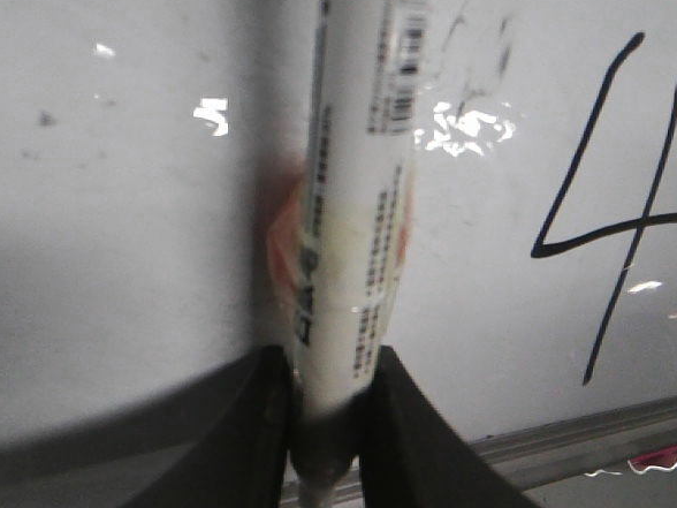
| the marker located at (356, 237) z distance from camera | 3.5 inches |
| the surface at (547, 121) to the marker located at (356, 237) dist | 2.8 inches |
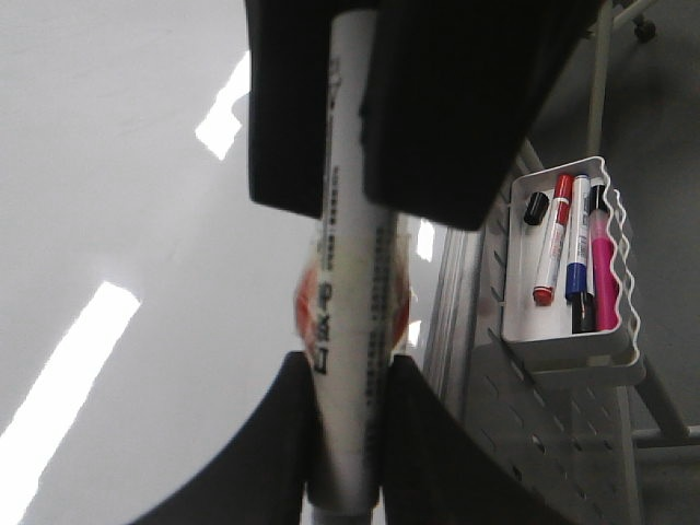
| the marker tray located at (571, 350) z distance from camera | 16.5 inches |
| the surface at (338, 476) to the marker tray located at (571, 350) dist | 14.0 inches |
